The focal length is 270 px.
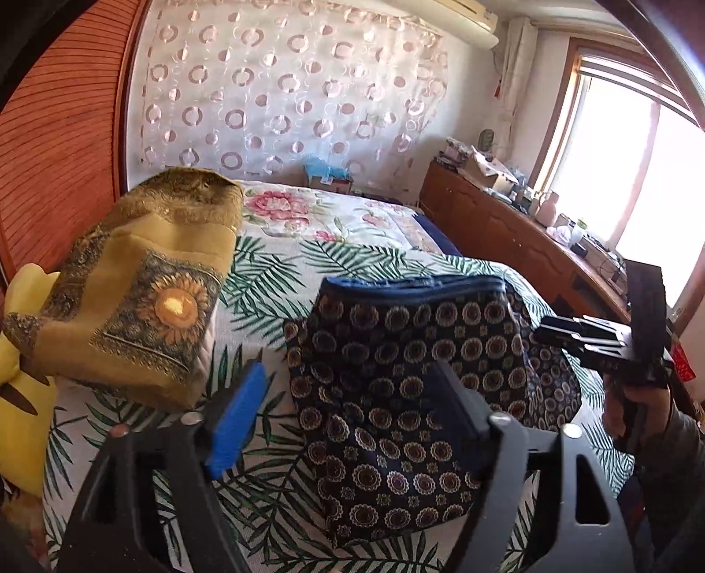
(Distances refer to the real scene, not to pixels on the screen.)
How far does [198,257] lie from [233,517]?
0.192 meters

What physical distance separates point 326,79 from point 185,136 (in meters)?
1.036

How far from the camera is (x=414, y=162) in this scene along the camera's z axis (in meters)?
1.939

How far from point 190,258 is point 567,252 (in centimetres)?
153.6

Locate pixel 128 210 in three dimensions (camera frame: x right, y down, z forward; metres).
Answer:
(-0.237, -0.095, 0.218)

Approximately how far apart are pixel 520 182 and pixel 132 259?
2101 millimetres

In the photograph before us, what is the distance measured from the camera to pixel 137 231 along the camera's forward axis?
18.9 centimetres

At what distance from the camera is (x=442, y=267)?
0.392 m

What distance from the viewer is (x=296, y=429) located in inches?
6.51

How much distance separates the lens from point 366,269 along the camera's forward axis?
13.17 inches

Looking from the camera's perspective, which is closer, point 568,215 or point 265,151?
point 568,215

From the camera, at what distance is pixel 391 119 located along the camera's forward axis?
1.671 m

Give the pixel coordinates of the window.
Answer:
(635,163)

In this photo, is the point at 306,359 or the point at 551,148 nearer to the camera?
the point at 306,359

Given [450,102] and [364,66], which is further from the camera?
[450,102]

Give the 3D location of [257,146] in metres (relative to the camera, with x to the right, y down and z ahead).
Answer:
(-0.609, -1.037, 1.617)

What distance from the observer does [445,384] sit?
89mm

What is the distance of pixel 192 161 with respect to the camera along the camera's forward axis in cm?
153.6
